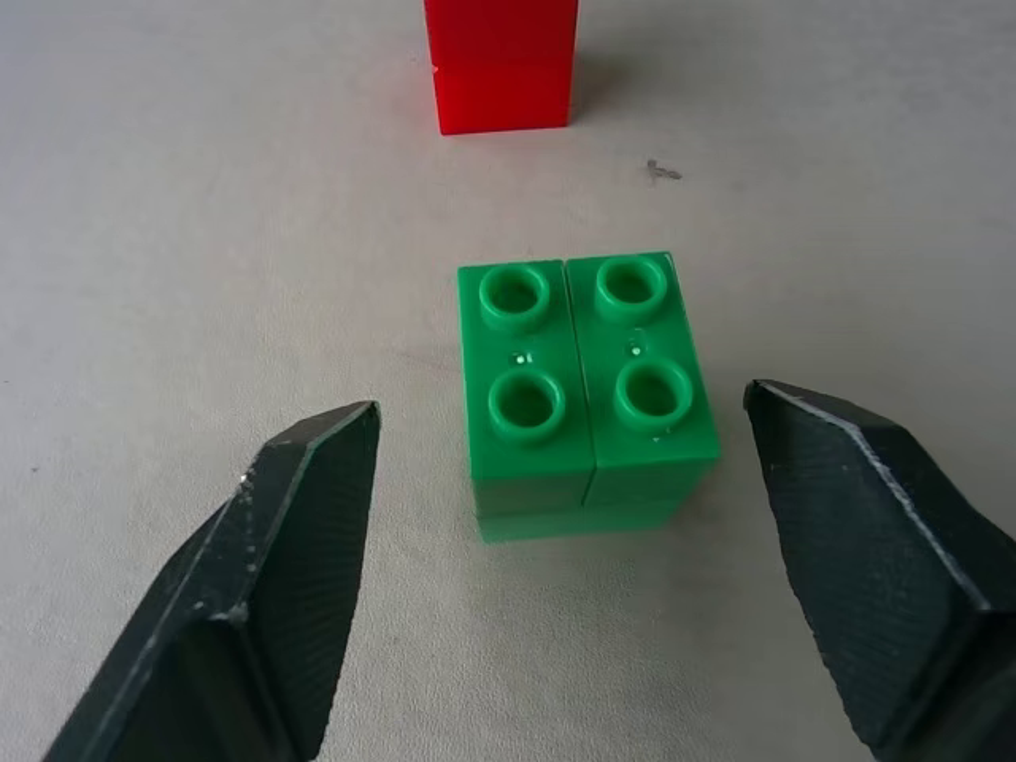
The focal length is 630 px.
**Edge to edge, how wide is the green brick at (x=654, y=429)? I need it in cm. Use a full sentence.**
The span of the green brick at (x=654, y=429) from edge to edge is 1.6 cm.

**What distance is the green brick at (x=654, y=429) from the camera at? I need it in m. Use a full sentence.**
The distance between the lens and the green brick at (x=654, y=429) is 0.079 m.

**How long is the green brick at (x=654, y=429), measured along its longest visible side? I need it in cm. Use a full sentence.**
The estimated length of the green brick at (x=654, y=429) is 4.1 cm.

